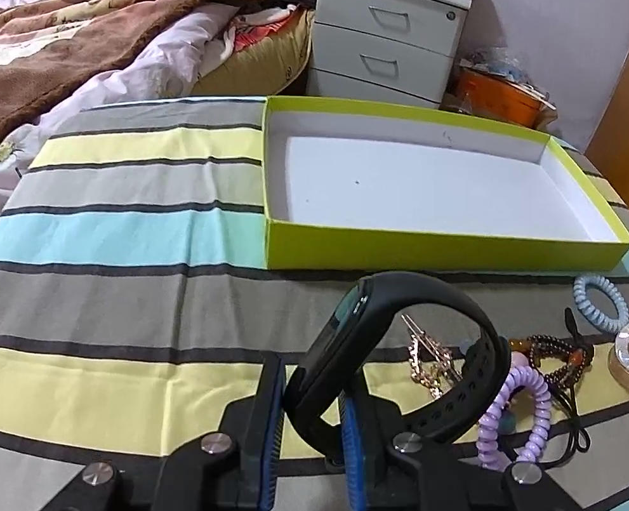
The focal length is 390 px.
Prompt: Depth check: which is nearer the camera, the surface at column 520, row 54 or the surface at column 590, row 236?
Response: the surface at column 590, row 236

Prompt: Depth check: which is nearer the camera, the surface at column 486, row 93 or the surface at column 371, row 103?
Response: the surface at column 371, row 103

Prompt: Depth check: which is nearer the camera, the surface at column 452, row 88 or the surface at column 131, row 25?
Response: the surface at column 131, row 25

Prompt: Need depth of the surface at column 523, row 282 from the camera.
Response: 0.232 meters

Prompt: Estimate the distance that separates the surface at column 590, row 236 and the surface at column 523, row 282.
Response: 0.120 meters

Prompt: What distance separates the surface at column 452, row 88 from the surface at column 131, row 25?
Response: 0.946 meters

